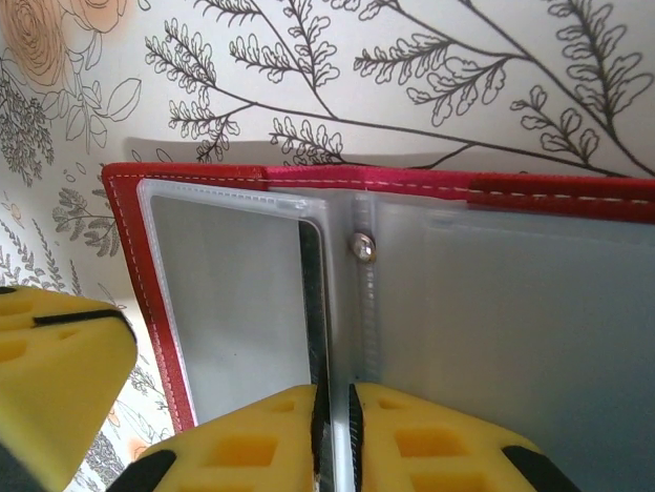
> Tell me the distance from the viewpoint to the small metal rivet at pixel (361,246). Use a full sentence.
The small metal rivet at pixel (361,246) lies at roughly 0.079 metres from the camera.
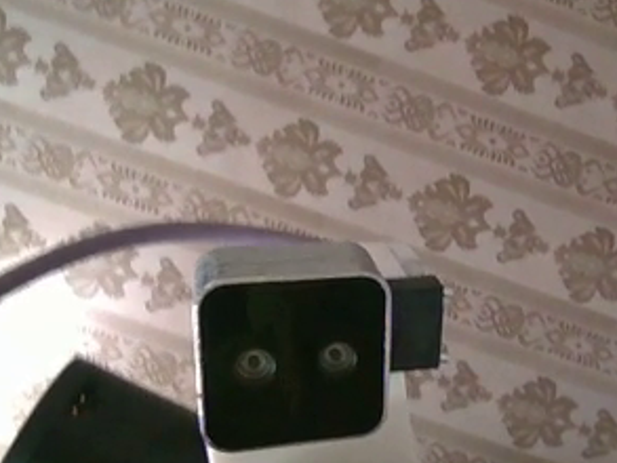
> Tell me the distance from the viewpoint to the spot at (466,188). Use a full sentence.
The spot at (466,188) lies at roughly 0.696 metres from the camera.
